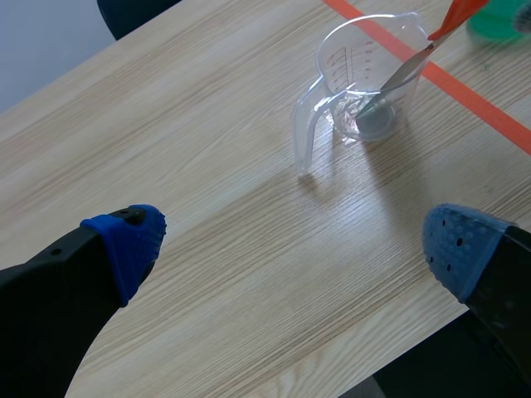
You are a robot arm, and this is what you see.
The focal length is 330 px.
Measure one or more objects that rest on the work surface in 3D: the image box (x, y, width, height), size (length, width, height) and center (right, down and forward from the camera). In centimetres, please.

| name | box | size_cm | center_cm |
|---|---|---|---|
| clear plastic measuring cup | [293, 12, 135, 160] | [13.2, 8.9, 8.5] | [8.8, -8.9, 30.3] |

